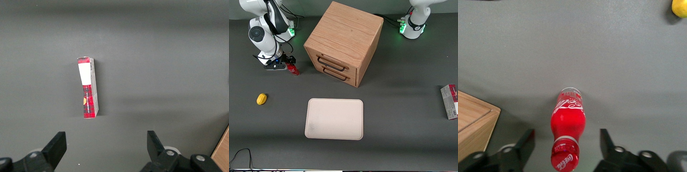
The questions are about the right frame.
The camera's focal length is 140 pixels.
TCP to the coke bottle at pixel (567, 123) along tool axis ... 0.02 meters.
